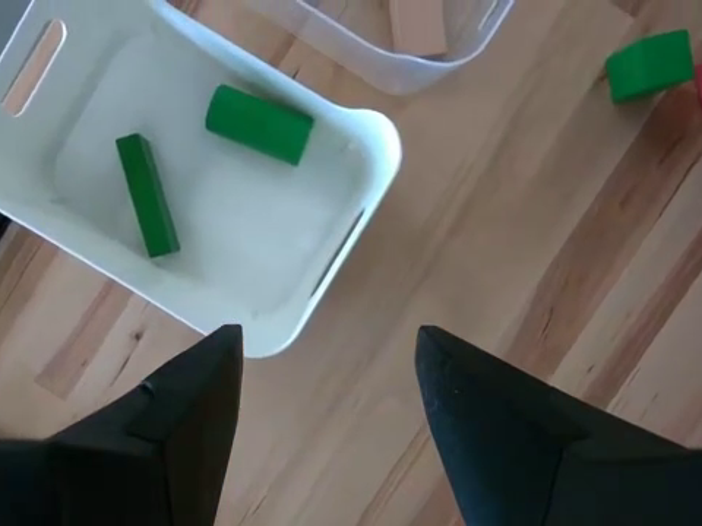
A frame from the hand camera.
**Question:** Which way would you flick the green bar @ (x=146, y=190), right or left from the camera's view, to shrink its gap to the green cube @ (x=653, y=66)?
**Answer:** right

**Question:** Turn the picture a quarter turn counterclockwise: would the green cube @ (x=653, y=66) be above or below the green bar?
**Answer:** above

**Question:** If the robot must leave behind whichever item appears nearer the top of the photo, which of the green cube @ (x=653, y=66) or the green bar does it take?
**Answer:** the green bar

